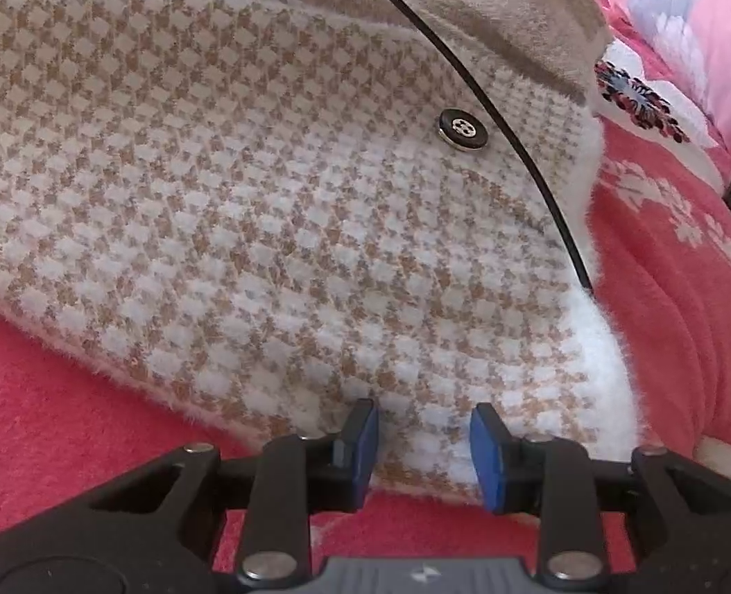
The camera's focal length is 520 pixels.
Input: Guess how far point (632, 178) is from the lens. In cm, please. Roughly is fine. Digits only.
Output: 31
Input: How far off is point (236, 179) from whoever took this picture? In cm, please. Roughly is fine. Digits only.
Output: 18
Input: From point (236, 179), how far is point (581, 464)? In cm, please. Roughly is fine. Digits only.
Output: 15
